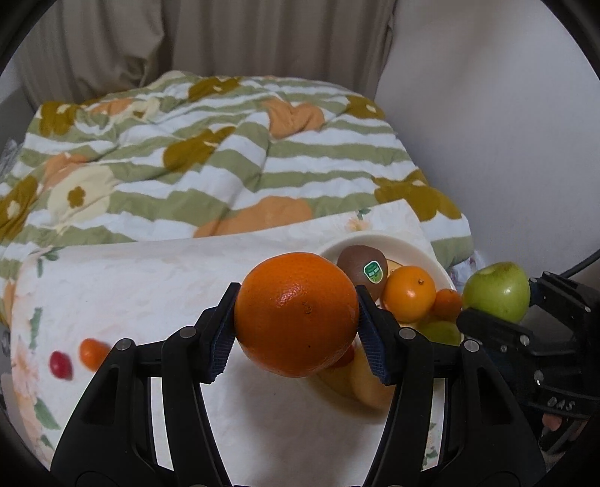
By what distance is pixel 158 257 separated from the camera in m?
0.227

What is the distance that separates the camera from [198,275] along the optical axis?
22.4 cm

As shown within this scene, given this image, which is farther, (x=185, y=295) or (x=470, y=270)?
(x=470, y=270)

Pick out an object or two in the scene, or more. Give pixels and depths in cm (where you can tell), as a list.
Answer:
- small red fruit (61, 364)
- striped floral quilt (210, 157): 48.0 cm
- small orange fruit (92, 352)
- white floral cloth (149, 284): 20.7 cm

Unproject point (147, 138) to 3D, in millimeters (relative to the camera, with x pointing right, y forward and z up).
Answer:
(-462, 557, 277)

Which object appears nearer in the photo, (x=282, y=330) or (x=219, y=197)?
(x=282, y=330)

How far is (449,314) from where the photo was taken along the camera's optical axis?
0.616 feet

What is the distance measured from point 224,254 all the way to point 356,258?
140 mm

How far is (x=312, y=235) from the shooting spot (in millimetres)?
284

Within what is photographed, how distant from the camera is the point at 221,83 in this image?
2.761 ft

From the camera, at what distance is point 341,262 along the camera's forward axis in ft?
0.719

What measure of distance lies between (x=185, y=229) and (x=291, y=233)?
8.96 inches

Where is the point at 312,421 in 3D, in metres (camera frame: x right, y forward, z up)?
(0.013, 0.160, -0.179)

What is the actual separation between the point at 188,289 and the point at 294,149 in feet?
1.764

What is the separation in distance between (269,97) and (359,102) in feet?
1.294

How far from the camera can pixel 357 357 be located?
16.7cm

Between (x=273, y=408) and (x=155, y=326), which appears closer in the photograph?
(x=273, y=408)

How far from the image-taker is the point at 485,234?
572mm
